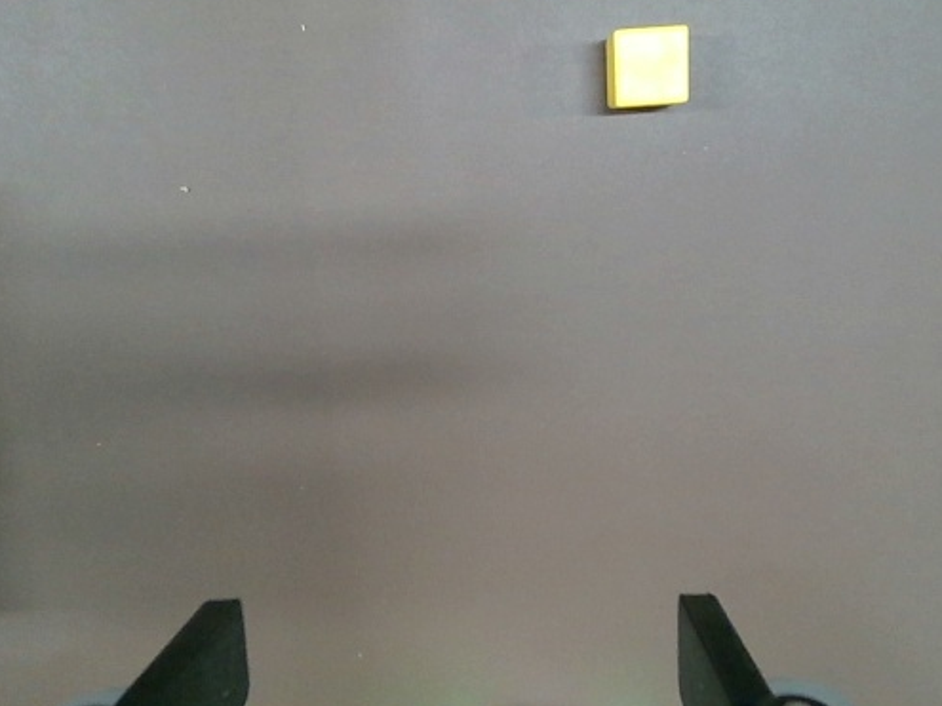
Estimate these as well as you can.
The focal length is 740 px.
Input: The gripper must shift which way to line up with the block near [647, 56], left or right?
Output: Right
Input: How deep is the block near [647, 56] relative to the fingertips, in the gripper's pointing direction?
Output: 36.6 centimetres
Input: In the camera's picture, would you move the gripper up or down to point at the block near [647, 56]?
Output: Up
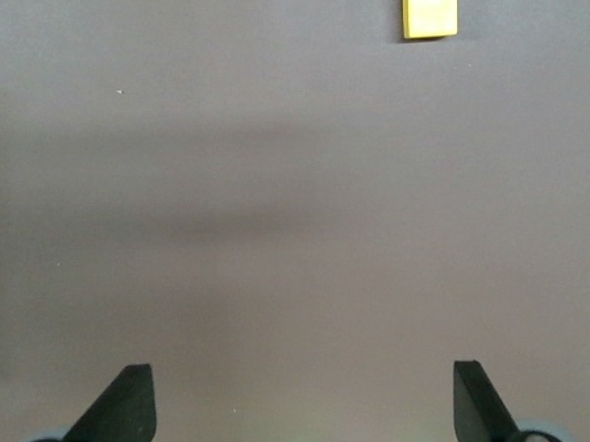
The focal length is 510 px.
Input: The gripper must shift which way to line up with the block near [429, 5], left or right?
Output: Right
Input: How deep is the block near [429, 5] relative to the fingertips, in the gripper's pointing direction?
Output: 38.5 centimetres
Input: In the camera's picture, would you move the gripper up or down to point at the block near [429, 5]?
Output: Up
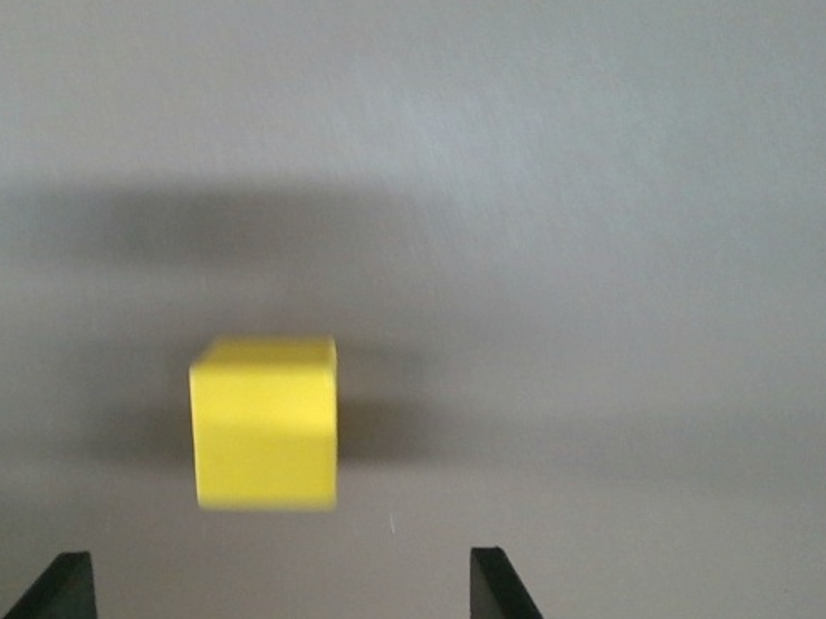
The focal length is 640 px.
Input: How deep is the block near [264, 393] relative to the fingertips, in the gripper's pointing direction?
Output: 6.0 centimetres
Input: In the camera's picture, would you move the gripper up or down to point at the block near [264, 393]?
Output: Up
